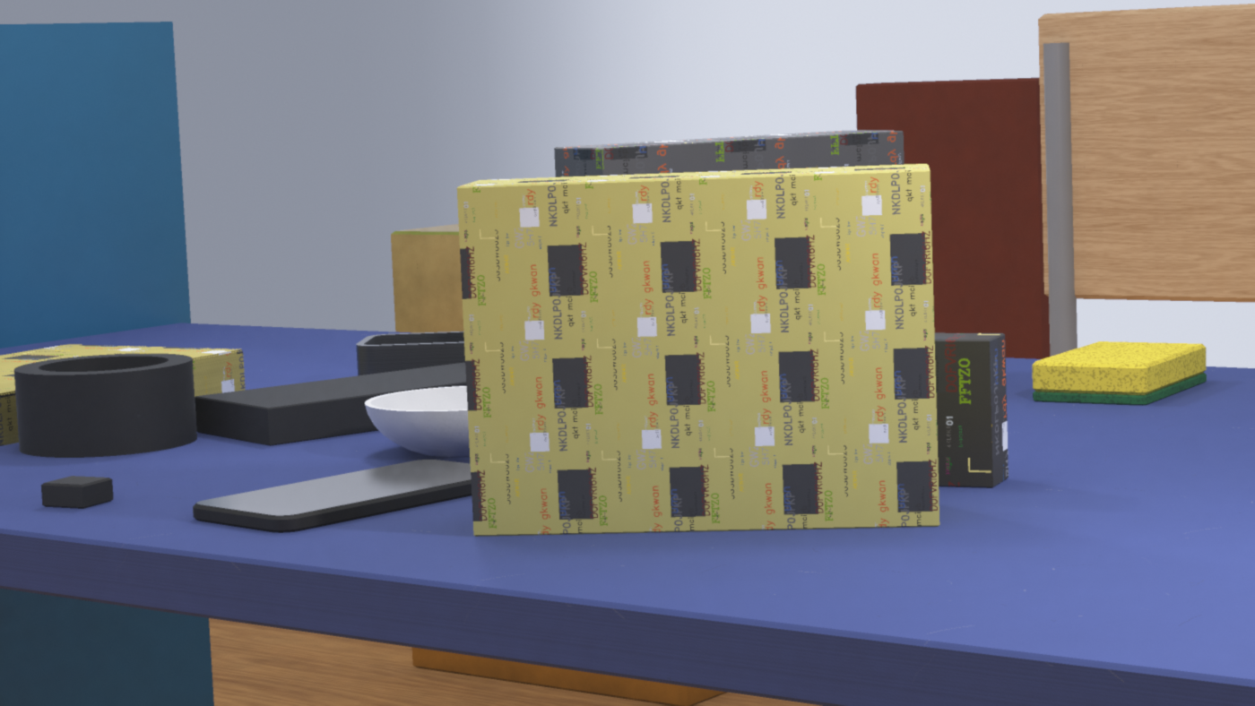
am i right that the sponge near <1119, 373> is further from camera than the block near <77, 492>
A. No
B. Yes
Answer: B
am i right that the point at <1189, 224> is further from camera than the box near <700, 351>
A. No
B. Yes
Answer: B
am i right that the point at <1030, 472> is further from camera than the point at <847, 571>
A. No
B. Yes
Answer: B
am i right that the point at <756, 211> is further from camera than the point at <206, 474>
A. No
B. Yes
Answer: A
am i right that the point at <1216, 428> is further from camera than the point at <1148, 66>
A. No
B. Yes
Answer: A
